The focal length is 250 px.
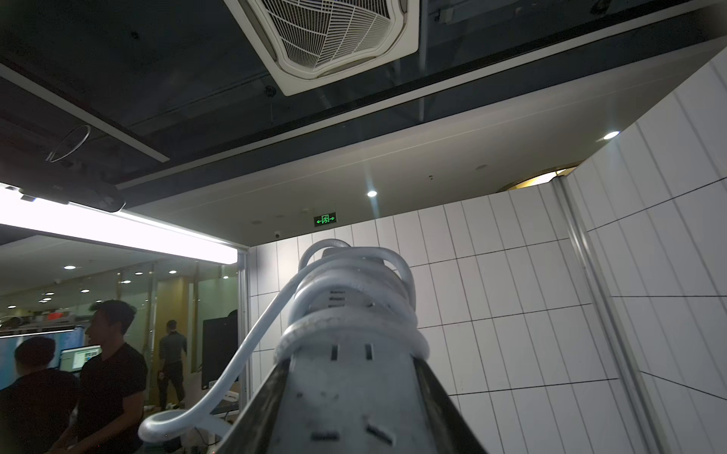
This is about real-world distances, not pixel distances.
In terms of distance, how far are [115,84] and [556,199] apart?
287.7cm

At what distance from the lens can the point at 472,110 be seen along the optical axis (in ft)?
6.769

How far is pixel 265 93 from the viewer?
6.750ft

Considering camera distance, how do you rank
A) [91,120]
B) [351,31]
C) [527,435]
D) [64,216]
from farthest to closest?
[91,120] > [351,31] > [527,435] > [64,216]

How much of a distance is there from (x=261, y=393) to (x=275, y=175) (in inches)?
98.47

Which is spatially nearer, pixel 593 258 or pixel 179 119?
pixel 593 258

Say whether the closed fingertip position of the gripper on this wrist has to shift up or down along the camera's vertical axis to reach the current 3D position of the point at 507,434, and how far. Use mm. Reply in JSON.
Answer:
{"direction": "down", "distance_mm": 439}

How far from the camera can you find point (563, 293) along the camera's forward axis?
0.678 metres

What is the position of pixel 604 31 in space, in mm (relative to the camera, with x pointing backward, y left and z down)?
(-1599, -1587, -1148)

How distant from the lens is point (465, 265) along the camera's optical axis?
74.6 cm

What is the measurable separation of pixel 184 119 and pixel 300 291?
2598 millimetres

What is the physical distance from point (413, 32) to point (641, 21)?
1.488 metres

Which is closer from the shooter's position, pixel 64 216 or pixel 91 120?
pixel 64 216

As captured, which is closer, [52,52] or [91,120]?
[91,120]

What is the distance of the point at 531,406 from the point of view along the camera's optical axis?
64.2cm

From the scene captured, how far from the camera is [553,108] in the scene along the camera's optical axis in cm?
206.5

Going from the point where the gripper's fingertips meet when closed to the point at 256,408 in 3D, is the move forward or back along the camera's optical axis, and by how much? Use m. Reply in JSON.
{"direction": "back", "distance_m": 0.022}

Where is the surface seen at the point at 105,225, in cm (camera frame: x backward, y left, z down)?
(-47.6, 46.4, -0.2)

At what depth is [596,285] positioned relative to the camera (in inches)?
25.51

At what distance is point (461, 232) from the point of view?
768mm

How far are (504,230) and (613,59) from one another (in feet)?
7.436

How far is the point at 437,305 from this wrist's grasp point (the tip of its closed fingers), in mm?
708

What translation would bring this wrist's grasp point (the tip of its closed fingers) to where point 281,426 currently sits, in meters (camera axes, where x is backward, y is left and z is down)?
(0.028, 0.020, -0.002)

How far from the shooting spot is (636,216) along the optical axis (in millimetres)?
523

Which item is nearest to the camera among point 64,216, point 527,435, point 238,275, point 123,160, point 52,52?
point 64,216

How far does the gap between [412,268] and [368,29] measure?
1267mm

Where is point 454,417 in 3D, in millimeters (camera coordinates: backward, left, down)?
(-70, -28, 49)
